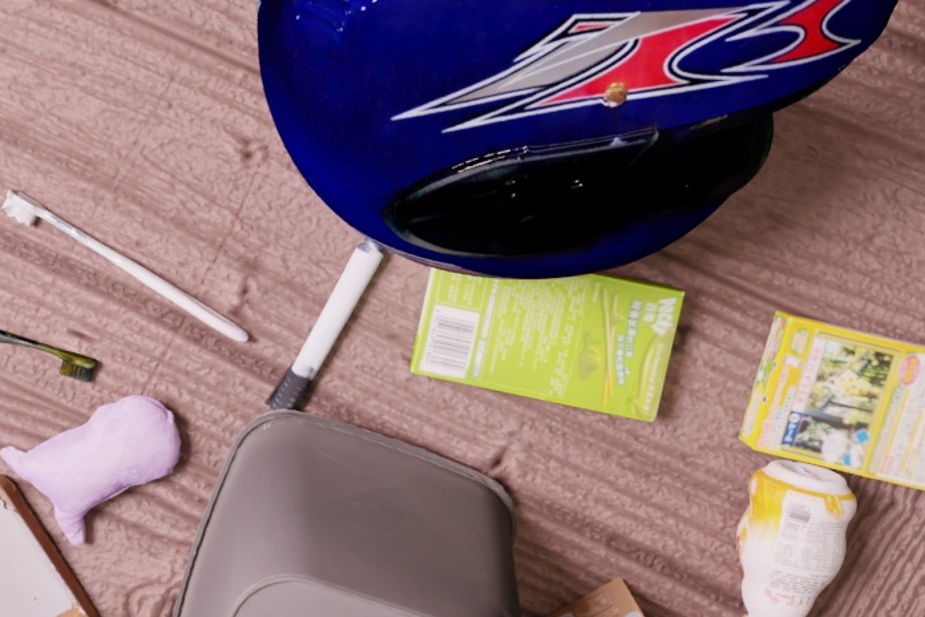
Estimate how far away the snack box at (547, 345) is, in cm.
76.6
